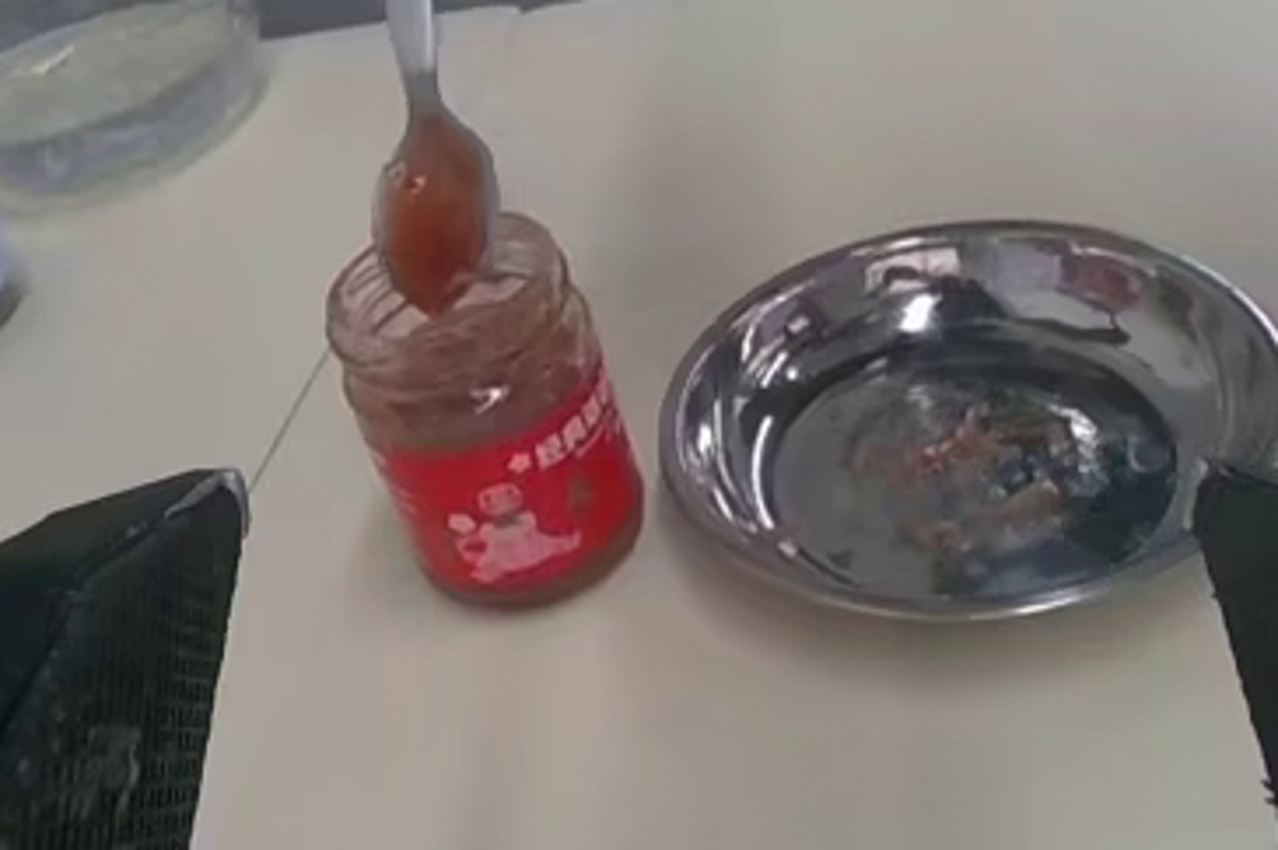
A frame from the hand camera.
Would you mind estimating how wide the jam jar is? I need it in centimeters. Reply in plain English.
Answer: The jam jar is approximately 5.4 cm in width.
camera to the spoon distance pls
I need it in centimeters. Reply in plain English.
Answer: The depth of the spoon is 28.3 cm.
